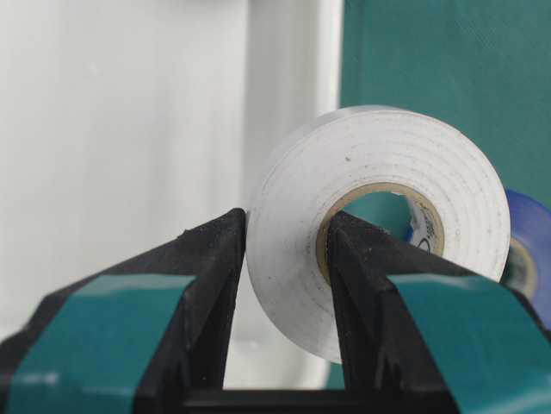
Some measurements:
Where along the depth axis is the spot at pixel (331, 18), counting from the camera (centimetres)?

21.1

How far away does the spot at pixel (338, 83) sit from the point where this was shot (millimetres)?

252

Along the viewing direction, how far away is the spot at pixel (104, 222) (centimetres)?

25.1

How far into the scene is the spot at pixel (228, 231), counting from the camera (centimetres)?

12.7

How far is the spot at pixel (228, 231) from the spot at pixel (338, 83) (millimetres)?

146

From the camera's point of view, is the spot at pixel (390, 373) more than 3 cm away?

Yes

